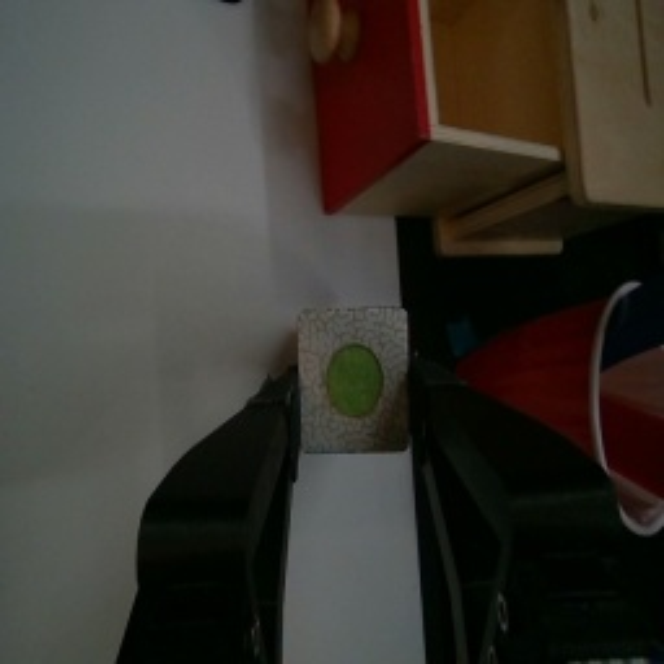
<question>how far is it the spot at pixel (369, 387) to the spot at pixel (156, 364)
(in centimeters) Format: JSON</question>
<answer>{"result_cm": 11.4}</answer>
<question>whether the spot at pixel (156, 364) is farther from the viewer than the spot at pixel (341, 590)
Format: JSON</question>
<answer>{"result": false}</answer>
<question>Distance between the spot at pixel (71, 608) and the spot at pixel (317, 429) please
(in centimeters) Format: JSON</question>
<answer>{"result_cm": 13.0}</answer>
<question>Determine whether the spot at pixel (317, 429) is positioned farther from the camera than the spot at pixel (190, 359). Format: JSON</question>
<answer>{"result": false}</answer>
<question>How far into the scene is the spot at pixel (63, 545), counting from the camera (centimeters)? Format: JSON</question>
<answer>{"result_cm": 17.3}</answer>
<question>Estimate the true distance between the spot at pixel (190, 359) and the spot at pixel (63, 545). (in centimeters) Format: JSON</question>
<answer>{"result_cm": 8.0}</answer>
